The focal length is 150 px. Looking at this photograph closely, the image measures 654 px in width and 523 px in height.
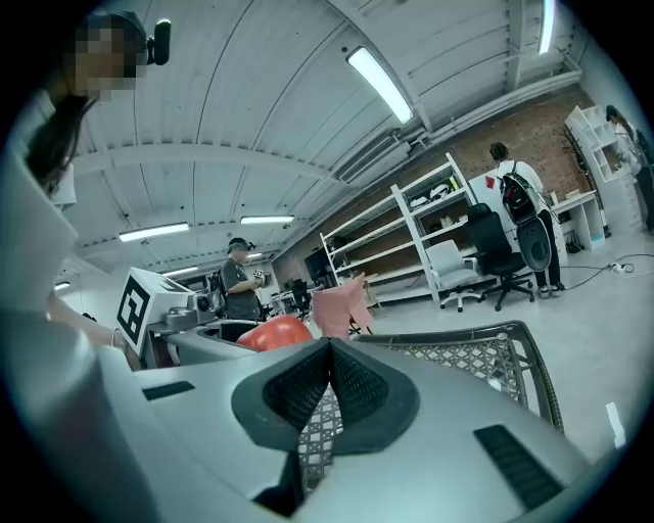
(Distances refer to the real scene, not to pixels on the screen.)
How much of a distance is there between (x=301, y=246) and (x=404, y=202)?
3.522 m

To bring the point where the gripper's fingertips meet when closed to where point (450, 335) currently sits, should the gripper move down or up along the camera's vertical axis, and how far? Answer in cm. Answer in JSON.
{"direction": "down", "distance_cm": 17.9}

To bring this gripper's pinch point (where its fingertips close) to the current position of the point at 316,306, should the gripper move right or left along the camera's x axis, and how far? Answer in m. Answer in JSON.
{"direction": "left", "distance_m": 0.122}

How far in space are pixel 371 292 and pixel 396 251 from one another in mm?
1075

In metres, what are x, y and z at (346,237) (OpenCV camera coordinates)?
(0.454, -0.636, 3.913)

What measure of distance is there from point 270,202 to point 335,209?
169.1cm

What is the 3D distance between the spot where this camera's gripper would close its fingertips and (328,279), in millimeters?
4293

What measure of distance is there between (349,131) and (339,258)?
2784mm

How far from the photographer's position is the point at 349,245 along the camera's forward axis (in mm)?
3230

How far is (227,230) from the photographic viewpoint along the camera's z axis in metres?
3.189

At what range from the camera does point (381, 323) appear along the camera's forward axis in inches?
89.40

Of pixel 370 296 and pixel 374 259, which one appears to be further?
pixel 374 259

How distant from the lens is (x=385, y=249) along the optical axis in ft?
10.795

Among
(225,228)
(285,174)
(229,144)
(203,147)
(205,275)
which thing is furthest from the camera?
(205,275)

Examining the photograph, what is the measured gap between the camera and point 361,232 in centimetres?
364.5

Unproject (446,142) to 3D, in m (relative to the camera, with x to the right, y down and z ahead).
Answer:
(2.172, -2.232, 2.024)

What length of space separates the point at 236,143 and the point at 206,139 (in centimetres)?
38.1

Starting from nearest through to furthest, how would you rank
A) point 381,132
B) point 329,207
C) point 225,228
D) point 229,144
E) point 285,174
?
point 229,144 < point 381,132 < point 285,174 < point 225,228 < point 329,207

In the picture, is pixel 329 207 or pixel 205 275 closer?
pixel 329 207

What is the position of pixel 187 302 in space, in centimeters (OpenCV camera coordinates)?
(-16.3, 4.7, 13.7)

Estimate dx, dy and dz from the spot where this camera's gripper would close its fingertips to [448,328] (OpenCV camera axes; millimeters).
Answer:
(1300, 668, 1255)

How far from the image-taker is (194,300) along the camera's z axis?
0.142 m

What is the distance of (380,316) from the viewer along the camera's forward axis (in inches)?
100.82

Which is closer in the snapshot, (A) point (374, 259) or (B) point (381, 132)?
(B) point (381, 132)

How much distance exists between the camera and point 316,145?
2063 mm

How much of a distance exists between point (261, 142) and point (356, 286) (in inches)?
87.35

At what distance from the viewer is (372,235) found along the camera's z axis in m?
2.860
